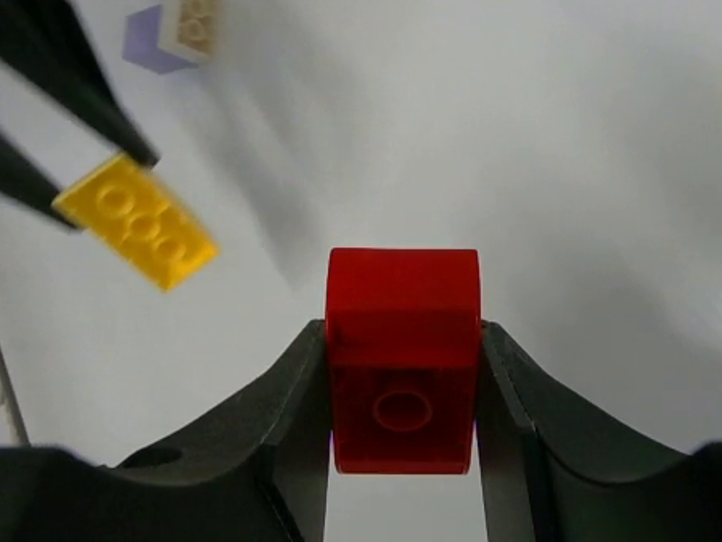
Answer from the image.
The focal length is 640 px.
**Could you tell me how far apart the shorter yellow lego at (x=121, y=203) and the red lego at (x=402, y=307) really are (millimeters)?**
169

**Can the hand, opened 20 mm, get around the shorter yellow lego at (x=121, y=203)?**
No

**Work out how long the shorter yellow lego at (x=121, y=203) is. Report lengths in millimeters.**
58

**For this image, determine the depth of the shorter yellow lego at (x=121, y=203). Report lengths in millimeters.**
250

